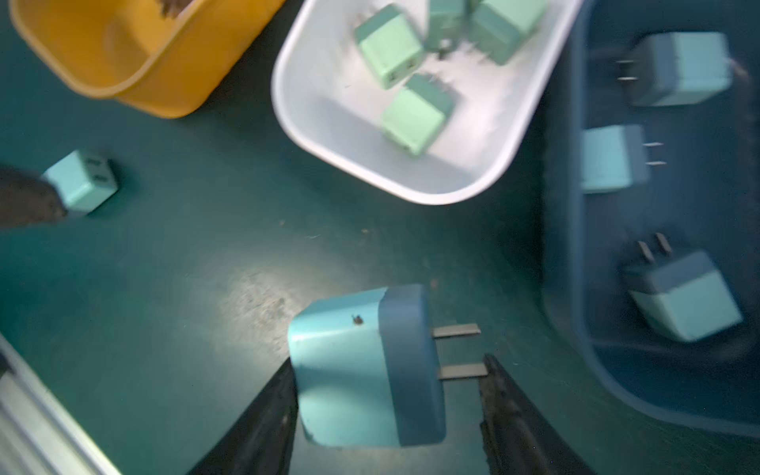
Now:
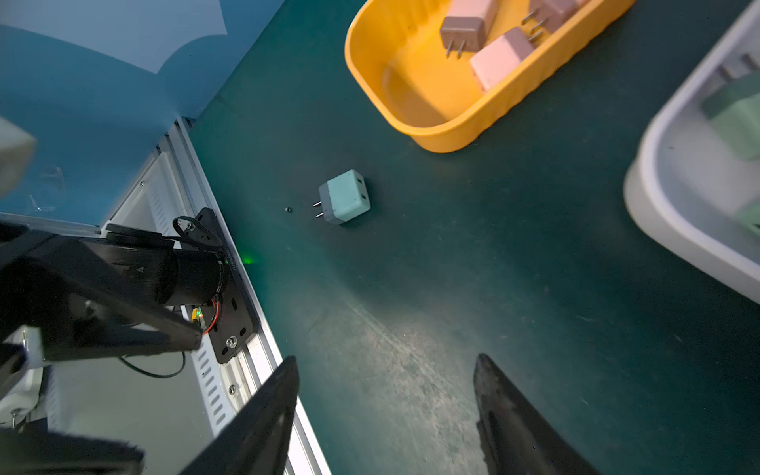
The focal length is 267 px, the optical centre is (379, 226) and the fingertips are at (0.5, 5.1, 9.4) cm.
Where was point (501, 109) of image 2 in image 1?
[222, 62]
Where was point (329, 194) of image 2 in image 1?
[56, 182]
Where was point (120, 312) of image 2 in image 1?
out of view
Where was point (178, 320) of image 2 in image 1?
out of view
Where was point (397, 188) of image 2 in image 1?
[146, 163]
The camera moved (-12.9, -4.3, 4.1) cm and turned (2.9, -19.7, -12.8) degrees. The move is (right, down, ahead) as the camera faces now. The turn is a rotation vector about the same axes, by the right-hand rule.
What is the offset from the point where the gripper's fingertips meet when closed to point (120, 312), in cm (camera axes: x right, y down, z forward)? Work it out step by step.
Match in image 1: out of view, so can't triangulate
Depth ~ 13.3 cm
Right of the camera ~ -12.9 cm
Down from the camera ~ 4.0 cm
Offset = (right, down, depth) - fingertips = (-12.9, 4.0, 13.3) - (0.5, 5.1, 9.4) = (-13.4, -1.1, 3.9) cm
Between the fingers? no
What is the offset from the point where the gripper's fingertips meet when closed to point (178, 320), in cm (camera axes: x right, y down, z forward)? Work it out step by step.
Match in image 1: out of view, so can't triangulate
Depth ~ 14.2 cm
Right of the camera ~ -10.7 cm
Down from the camera ~ 4.7 cm
Offset = (right, down, depth) - fingertips = (-10.7, 4.7, 14.2) - (0.5, 5.1, 9.4) = (-11.2, -0.4, 4.8) cm
Between the fingers? no
